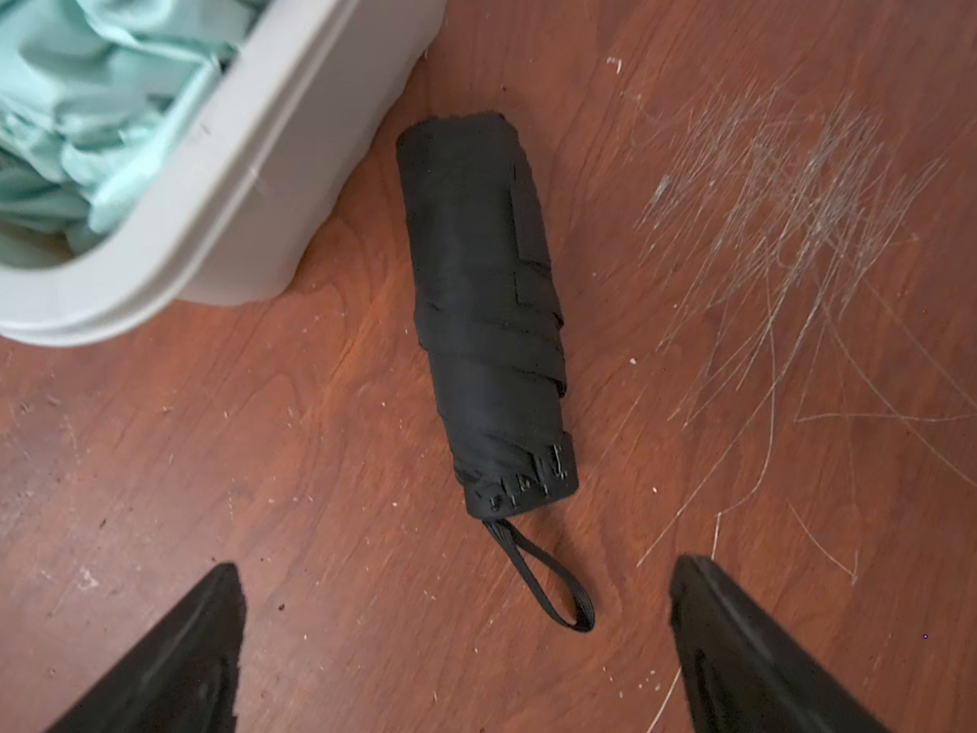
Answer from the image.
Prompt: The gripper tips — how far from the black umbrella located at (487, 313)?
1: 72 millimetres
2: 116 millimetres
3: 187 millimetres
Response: 2

